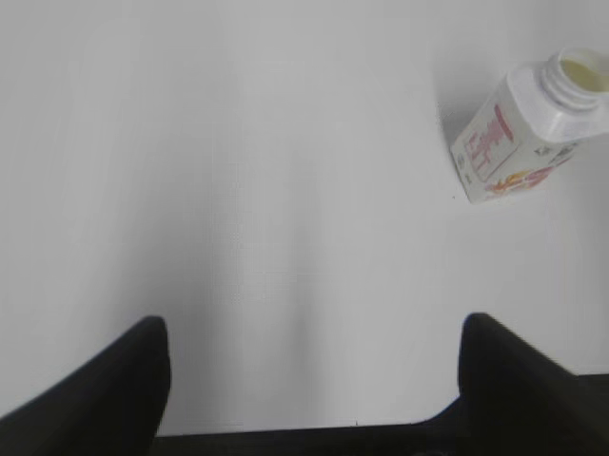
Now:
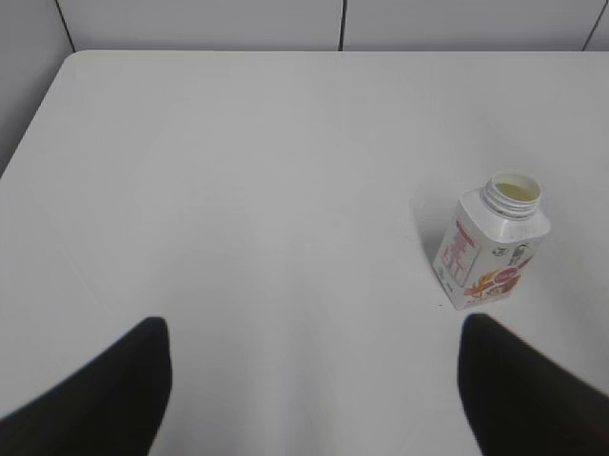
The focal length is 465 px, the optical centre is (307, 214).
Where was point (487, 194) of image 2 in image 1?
[547, 76]
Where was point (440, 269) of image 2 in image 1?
[460, 156]
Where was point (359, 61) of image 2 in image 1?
out of view
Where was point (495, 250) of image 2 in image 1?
[539, 149]
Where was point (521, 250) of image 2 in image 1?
[569, 149]
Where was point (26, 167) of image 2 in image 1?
out of view
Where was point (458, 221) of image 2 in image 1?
[497, 106]
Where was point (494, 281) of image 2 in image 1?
[524, 179]
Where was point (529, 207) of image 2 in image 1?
[597, 100]
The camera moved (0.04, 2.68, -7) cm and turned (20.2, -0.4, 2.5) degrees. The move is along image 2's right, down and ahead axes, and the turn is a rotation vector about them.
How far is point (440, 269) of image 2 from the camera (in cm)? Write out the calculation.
Same point in image 1: (460, 156)
Lens distortion: small
Without the rotation = (460, 156) rotated by (-20.2, 0.4, -2.5) degrees = (467, 315)
Shift in y = 315 − 269 = 46 px
Pixels from centre = 315 − 214 = 101 px
Depth = (focal length × move down − pixels from centre × move ahead) ÷ shift = (465 × 2.68 − 101 × (-7)) ÷ 46 = (1246.2 − (-707)) ÷ 46 = 1953.2 ÷ 46 = 42.5 cm
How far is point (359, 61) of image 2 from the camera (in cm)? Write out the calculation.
Same point in image 1: out of view, so can't triangulate
Depth by eye ≈ 70.3 cm
